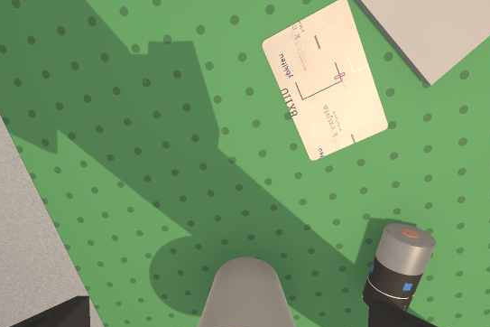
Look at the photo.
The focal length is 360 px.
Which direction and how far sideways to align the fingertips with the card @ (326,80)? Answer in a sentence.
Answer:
For the fingers to line up with the card @ (326,80), the hand should shift 62mm right.
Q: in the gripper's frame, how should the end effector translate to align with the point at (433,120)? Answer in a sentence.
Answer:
Lining the jaws up with the point at (433,120) requires a translation of 134mm right and 82mm up.
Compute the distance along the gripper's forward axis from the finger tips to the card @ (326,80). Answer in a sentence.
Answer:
In the pointing direction, the distance still to close between the jaws and the card @ (326,80) is 119mm.
